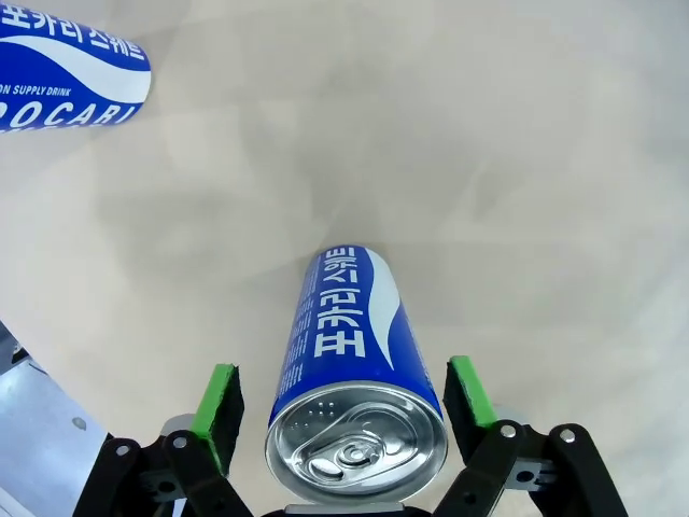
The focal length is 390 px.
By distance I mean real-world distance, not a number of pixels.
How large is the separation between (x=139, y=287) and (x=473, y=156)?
21.4cm

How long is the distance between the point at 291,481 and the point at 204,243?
0.15m

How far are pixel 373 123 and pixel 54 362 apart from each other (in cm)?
29.5

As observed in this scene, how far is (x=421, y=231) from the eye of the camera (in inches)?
8.39

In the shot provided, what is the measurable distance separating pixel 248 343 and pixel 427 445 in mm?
157

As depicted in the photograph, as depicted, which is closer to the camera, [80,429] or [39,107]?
[39,107]

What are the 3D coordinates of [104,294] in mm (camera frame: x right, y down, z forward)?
(-159, 20, 226)

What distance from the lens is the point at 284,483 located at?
104 mm

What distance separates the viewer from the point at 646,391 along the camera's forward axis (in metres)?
0.26

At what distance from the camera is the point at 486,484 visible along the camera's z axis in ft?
0.24

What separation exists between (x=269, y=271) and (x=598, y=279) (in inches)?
8.36

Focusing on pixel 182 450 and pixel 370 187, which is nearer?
pixel 182 450

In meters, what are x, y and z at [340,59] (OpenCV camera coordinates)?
(-0.001, -0.107, 0.184)

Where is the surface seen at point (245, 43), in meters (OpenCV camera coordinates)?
(-0.052, -0.118, 0.181)

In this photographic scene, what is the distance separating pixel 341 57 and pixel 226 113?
0.07 m

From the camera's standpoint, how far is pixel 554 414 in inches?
10.13

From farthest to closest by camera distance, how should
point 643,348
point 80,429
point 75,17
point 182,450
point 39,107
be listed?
1. point 80,429
2. point 643,348
3. point 75,17
4. point 39,107
5. point 182,450

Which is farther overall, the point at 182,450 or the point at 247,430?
the point at 247,430

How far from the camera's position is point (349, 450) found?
0.334ft

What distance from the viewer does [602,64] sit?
0.18 m

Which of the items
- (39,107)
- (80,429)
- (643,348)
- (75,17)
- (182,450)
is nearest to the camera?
(182,450)

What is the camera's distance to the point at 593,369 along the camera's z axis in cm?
24.5

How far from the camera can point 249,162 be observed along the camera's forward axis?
0.20 m
